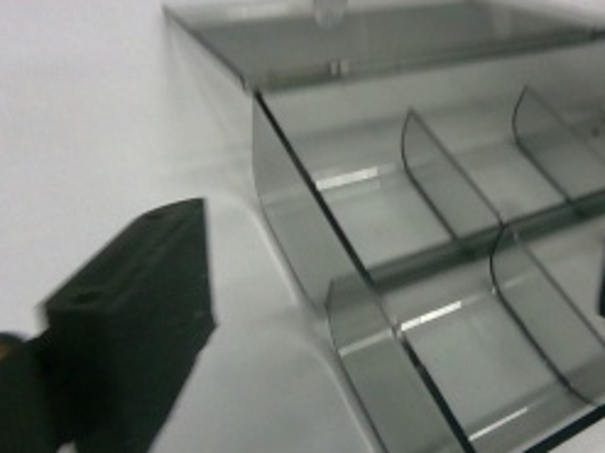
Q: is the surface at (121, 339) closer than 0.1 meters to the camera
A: Yes.
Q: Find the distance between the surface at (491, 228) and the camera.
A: It's about 0.160 meters away.
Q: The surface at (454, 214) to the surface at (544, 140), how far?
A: 0.060 meters
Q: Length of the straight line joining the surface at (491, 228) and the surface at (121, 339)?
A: They're about 0.122 meters apart.
